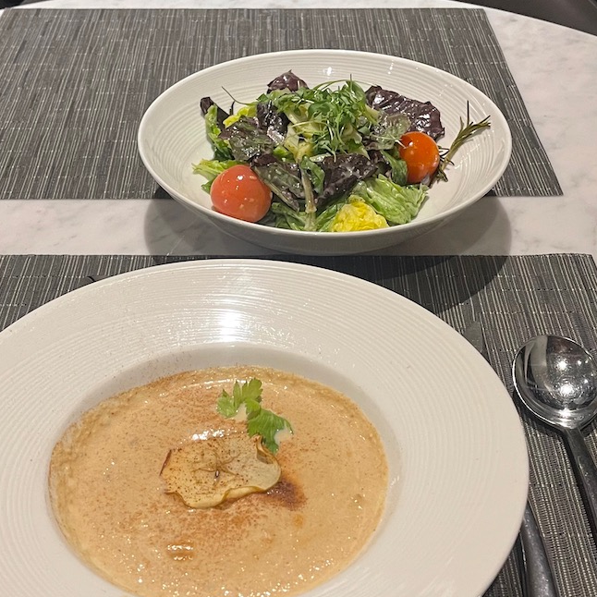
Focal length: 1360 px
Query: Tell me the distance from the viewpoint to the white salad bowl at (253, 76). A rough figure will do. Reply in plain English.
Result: The estimated depth of the white salad bowl at (253, 76) from the camera is 87 cm.
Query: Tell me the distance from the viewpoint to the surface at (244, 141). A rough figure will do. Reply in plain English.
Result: The estimated depth of the surface at (244, 141) from the camera is 78 cm.
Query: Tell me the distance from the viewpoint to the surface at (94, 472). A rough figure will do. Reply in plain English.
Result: The estimated depth of the surface at (94, 472) from the camera is 59 cm.
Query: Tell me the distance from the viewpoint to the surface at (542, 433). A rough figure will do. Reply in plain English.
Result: The estimated depth of the surface at (542, 433) from the camera is 65 cm.
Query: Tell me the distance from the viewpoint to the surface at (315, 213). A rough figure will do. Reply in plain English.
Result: The estimated depth of the surface at (315, 213) from the camera is 76 cm.
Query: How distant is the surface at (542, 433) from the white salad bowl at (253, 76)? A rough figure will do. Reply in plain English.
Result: The real-world distance between the white salad bowl at (253, 76) and the surface at (542, 433) is approximately 33 cm.
